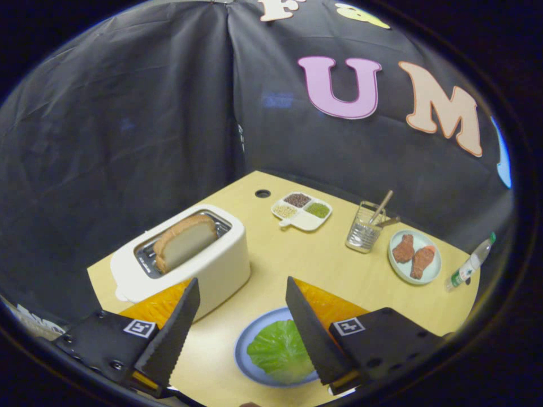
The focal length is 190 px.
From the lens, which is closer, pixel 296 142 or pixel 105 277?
pixel 105 277

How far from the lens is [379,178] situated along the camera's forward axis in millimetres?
616

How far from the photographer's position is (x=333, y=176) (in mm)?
726

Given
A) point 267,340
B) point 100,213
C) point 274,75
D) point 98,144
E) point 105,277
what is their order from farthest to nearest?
point 274,75 > point 100,213 > point 98,144 > point 105,277 > point 267,340

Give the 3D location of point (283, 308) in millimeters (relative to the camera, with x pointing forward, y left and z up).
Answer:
(276, -27, -209)

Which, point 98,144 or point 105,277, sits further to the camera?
point 98,144

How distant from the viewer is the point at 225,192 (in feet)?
2.20

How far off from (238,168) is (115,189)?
629 millimetres

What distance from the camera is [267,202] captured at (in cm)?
61.3

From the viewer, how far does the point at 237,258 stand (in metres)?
0.27

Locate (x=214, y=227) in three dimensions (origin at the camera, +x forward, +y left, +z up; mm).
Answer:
(236, 76, -37)

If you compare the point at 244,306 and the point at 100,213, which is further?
the point at 100,213

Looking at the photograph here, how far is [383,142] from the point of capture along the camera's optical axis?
0.54 meters

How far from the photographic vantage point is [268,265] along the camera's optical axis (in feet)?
1.33

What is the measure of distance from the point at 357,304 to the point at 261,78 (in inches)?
37.60

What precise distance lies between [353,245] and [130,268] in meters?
0.46

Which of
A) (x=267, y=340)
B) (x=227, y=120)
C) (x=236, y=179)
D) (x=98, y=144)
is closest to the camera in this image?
(x=267, y=340)

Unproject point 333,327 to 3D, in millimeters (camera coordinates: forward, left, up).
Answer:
(66, -33, -67)

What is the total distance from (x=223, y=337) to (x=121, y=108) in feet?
2.79

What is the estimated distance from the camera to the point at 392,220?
0.31 m

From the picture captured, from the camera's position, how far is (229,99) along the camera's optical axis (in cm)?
75.4

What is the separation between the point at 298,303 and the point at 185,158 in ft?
2.63

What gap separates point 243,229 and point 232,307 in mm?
197
